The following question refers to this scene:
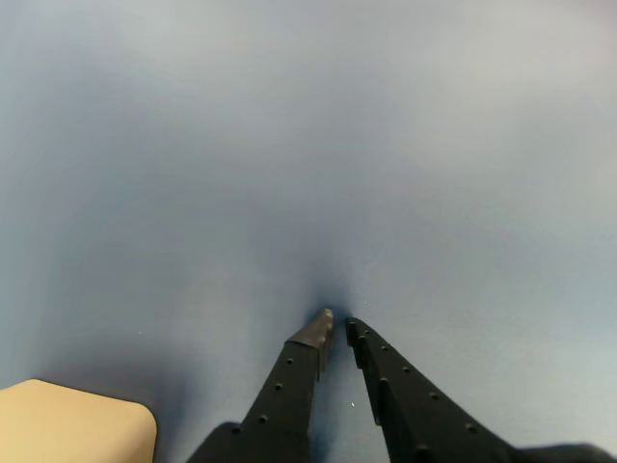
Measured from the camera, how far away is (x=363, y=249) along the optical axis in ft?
0.425

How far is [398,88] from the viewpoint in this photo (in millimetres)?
131

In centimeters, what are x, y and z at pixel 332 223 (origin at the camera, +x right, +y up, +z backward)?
(1.7, 0.4, -13.0)

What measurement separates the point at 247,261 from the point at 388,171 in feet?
0.300

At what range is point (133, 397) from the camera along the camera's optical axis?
12.8 cm

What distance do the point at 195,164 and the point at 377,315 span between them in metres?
0.129

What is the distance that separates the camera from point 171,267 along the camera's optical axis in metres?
0.127

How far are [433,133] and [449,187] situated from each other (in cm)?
3.1

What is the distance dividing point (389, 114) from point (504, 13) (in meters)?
0.090

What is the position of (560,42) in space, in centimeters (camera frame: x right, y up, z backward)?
(15.0, 10.9, -13.1)

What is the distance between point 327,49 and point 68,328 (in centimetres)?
20.8

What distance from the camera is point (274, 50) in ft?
0.430

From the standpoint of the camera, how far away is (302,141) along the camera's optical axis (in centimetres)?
13.0

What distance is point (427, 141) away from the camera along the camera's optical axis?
13.1 cm

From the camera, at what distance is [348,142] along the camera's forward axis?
5.13 inches

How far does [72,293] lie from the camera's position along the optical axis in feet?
0.416

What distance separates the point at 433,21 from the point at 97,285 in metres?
0.235

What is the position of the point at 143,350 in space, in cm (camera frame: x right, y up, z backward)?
(-8.6, -6.4, -12.8)
